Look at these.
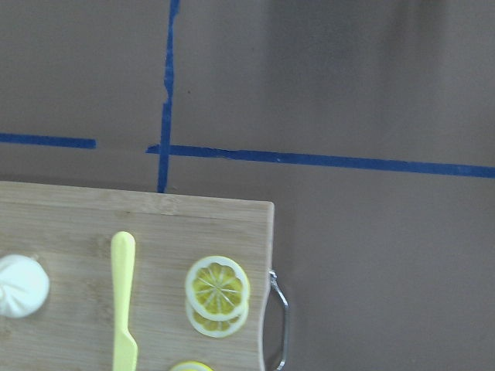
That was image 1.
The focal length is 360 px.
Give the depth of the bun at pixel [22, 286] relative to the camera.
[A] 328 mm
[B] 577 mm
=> [A] 328 mm
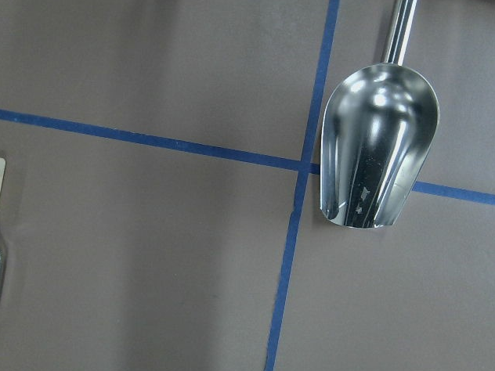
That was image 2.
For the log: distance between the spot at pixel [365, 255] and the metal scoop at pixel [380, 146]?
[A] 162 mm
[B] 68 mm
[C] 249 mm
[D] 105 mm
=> [D] 105 mm
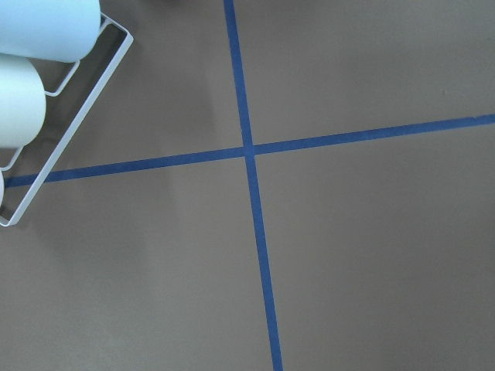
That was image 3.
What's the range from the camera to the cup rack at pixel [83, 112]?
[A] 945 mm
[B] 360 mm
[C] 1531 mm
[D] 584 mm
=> [B] 360 mm
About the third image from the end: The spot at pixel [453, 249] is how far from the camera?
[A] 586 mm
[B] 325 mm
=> [B] 325 mm
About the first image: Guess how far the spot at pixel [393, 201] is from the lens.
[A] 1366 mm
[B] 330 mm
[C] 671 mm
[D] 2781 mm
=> [B] 330 mm
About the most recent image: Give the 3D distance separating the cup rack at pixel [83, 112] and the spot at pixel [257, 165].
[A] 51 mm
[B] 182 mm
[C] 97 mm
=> [B] 182 mm
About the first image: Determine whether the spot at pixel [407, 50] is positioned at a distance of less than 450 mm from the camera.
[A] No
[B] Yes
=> [B] Yes
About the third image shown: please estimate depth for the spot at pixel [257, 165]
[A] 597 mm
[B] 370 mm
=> [B] 370 mm
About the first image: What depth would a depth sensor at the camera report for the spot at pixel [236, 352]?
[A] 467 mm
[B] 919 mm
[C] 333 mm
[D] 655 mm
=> [C] 333 mm
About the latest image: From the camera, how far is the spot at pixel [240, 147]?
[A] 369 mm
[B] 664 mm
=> [A] 369 mm
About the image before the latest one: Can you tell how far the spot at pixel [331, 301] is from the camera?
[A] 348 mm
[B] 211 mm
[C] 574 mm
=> [A] 348 mm
